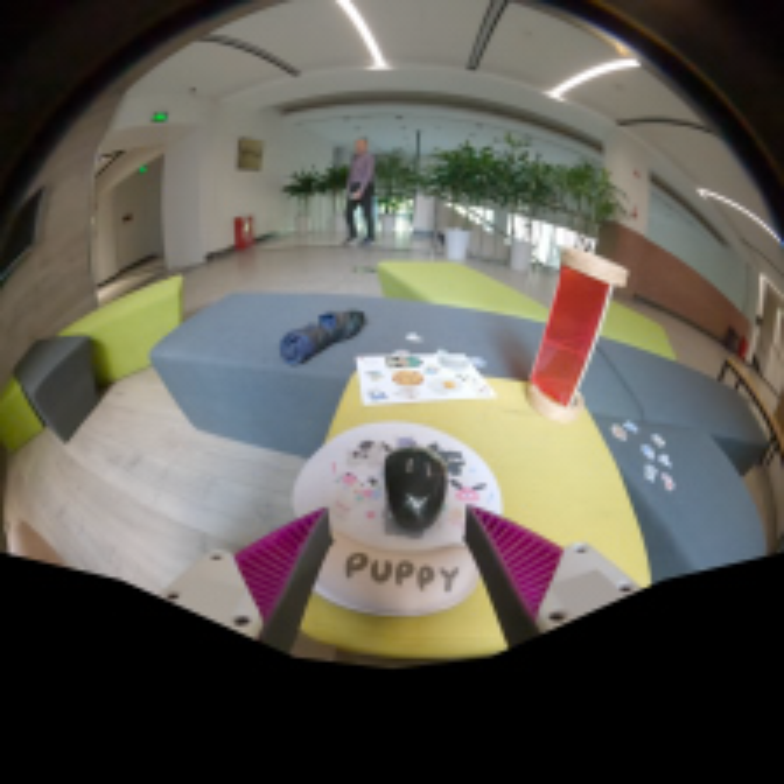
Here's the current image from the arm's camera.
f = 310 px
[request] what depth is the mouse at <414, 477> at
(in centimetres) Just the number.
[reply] 27.9
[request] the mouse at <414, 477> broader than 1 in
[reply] yes
